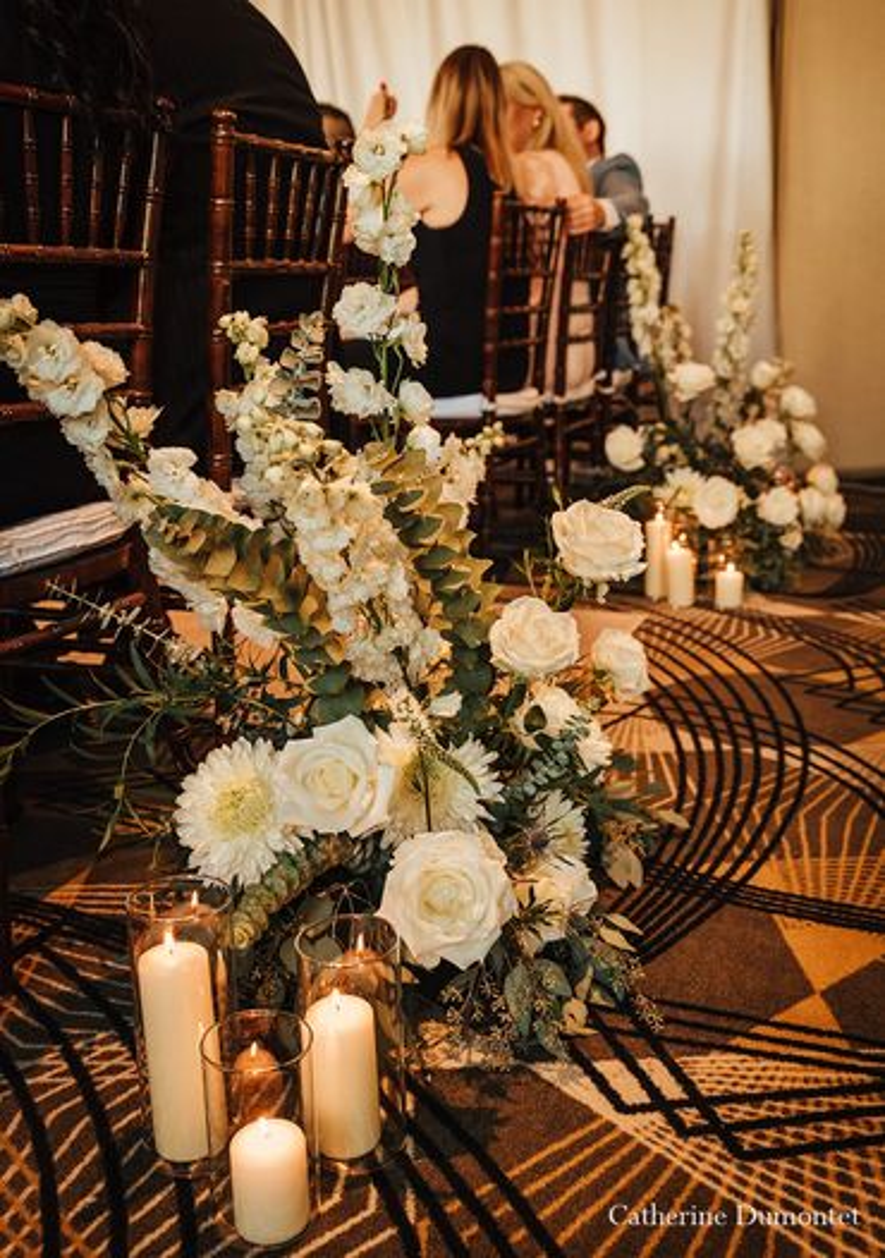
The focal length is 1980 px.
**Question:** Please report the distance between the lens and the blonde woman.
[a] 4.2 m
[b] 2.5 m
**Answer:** [a] 4.2 m

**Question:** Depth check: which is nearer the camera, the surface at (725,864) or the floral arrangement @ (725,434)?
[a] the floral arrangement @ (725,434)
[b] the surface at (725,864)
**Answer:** [b] the surface at (725,864)

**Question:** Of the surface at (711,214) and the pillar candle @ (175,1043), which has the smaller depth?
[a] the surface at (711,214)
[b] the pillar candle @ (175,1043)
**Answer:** [b] the pillar candle @ (175,1043)

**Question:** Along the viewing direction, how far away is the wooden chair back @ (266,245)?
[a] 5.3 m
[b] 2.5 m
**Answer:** [b] 2.5 m

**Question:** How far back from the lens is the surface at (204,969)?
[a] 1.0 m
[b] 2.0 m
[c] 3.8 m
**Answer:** [b] 2.0 m

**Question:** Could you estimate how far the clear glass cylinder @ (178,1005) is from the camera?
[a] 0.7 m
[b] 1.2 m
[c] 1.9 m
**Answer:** [c] 1.9 m

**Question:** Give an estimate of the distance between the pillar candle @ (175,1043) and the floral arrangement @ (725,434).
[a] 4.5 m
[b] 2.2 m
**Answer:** [b] 2.2 m

